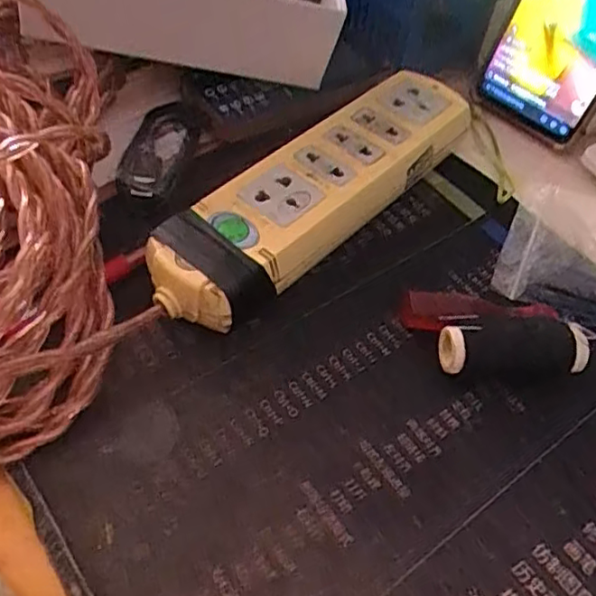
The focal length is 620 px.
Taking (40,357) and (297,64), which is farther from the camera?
(297,64)

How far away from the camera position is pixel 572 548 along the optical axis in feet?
0.810

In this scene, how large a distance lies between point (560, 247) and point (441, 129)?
92 millimetres

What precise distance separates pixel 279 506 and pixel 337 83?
0.261 metres

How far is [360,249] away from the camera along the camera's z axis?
0.340m

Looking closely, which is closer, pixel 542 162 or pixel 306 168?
pixel 306 168

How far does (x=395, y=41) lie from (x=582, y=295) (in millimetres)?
201

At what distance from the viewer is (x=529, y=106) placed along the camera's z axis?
1.313 ft

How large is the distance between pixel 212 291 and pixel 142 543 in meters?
0.105

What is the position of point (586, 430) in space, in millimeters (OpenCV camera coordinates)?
(128, 59, 278)

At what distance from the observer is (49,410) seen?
25.6 centimetres

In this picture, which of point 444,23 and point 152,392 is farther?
point 444,23

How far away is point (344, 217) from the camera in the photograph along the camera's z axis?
1.036ft

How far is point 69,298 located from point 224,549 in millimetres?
124

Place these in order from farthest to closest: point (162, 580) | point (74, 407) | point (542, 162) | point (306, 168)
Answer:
point (542, 162), point (306, 168), point (74, 407), point (162, 580)

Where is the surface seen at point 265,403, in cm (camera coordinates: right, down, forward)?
(-1.5, 4.6, 27.6)

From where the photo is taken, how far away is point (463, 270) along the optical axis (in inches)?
12.91

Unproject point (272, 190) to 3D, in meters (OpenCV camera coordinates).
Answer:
(-0.013, -0.053, 0.312)

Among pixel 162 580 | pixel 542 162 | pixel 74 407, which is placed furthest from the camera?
pixel 542 162

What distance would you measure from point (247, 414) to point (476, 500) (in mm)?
102

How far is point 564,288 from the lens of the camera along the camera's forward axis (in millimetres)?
312

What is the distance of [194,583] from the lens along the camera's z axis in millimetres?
230

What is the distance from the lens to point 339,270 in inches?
12.84
